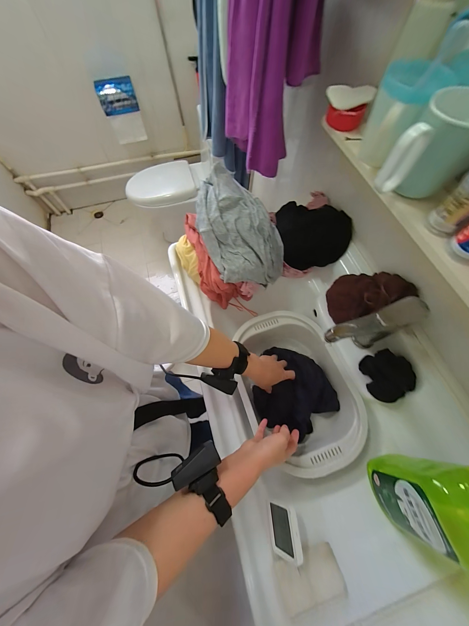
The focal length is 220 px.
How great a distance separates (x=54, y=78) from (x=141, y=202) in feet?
2.257

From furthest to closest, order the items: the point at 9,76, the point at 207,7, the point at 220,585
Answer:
the point at 9,76 → the point at 220,585 → the point at 207,7

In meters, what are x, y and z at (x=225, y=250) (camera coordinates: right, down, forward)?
(-0.021, -0.143, 0.509)

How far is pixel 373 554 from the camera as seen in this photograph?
0.384m

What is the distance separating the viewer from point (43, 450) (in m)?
0.183

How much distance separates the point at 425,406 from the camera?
0.457 metres

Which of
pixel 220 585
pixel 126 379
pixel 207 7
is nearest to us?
pixel 126 379

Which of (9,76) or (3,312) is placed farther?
(9,76)

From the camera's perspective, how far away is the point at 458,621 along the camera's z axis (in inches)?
12.18

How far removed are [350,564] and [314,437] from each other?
20.5cm

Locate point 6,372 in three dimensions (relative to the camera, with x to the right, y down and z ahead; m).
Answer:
(-0.169, 0.044, 0.166)

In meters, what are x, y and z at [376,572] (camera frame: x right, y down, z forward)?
(0.235, 0.428, 0.368)

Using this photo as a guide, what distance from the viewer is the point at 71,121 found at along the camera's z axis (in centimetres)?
131.2

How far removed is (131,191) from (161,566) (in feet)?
4.959

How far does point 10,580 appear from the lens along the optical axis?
15.4cm

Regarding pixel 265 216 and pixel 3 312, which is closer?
pixel 3 312

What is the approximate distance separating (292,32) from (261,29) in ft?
0.176

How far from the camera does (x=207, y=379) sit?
43.3 cm

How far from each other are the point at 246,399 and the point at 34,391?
41.0cm

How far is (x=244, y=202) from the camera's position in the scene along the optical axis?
49.8cm

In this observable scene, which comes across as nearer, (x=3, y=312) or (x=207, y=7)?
(x=3, y=312)

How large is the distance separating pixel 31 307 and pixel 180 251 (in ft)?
1.436

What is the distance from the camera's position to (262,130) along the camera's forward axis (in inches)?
18.25
